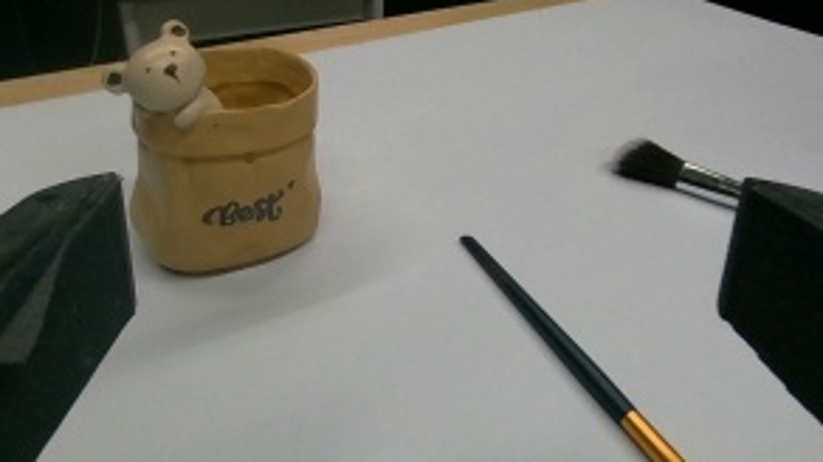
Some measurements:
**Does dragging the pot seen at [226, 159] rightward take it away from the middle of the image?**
no

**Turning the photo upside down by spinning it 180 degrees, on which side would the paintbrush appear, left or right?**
left

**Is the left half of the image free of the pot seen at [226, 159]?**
no

